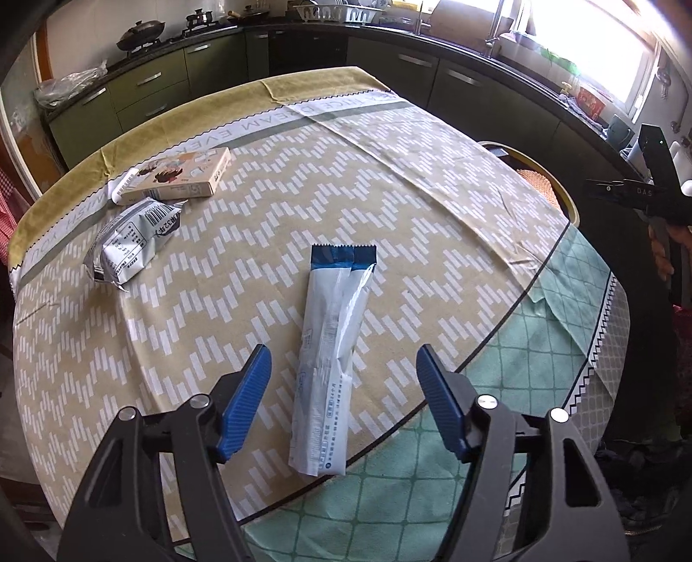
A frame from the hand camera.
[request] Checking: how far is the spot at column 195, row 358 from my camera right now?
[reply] About 12.6 centimeters.
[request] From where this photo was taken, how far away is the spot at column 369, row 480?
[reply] About 10.2 centimeters.
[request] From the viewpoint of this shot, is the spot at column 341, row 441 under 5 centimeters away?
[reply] Nope.
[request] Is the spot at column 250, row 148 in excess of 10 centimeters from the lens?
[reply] Yep.
